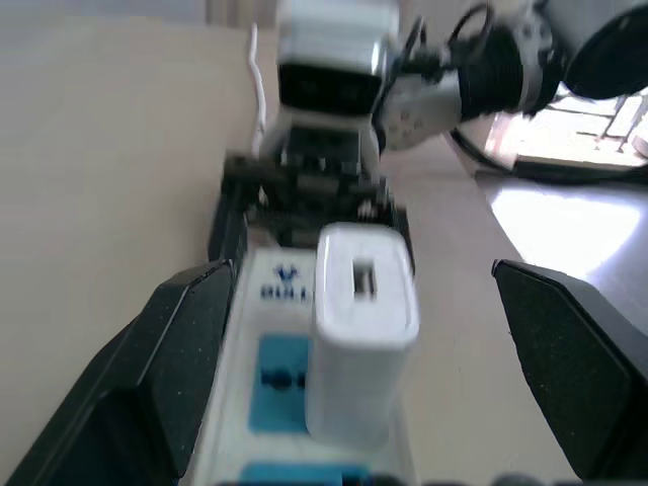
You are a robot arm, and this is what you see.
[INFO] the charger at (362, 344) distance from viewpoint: 9.9cm.
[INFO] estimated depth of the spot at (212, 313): 8.8cm.
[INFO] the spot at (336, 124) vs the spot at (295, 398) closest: The spot at (295, 398).
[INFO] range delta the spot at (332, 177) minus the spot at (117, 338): 12.1cm.
